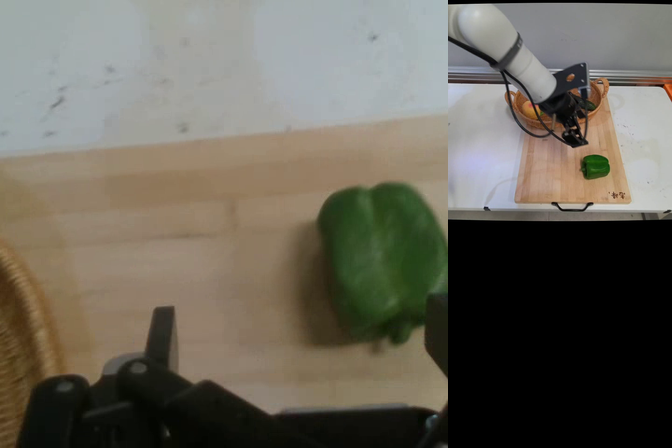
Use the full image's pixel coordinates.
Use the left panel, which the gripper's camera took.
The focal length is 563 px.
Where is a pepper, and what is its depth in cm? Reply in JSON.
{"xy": [385, 257], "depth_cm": 29.6}
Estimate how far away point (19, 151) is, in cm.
40.4
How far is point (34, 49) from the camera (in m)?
0.43
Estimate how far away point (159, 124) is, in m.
0.40
